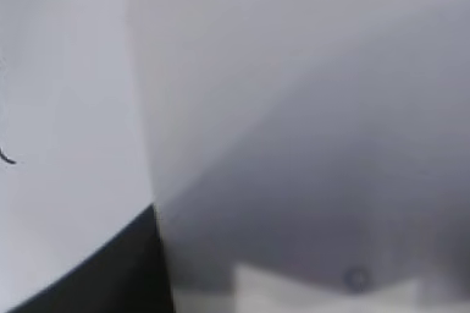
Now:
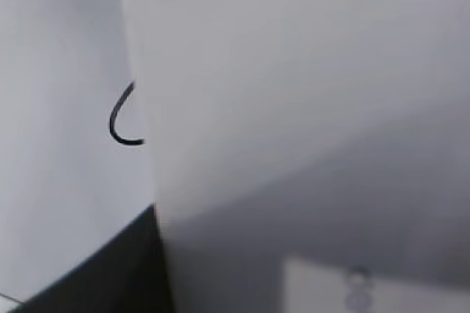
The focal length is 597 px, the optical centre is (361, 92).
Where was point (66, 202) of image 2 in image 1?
out of view
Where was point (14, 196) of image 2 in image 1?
out of view
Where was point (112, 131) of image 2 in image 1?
out of view
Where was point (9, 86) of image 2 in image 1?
out of view
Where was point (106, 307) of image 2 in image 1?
on the gripper
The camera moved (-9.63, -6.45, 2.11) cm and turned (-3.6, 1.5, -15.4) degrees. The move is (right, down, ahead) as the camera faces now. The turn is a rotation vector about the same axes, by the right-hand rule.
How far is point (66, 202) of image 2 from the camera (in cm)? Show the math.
In image 1: out of view, so can't triangulate
Depth ≈ 25.3 cm
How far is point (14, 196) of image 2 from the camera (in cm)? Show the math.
In image 1: out of view, so can't triangulate
Depth ≈ 25.3 cm
